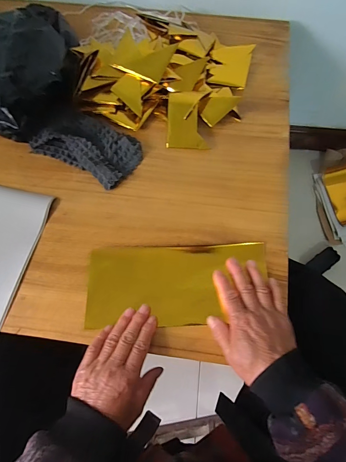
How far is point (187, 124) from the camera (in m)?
0.48
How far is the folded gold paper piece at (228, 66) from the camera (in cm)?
54.8
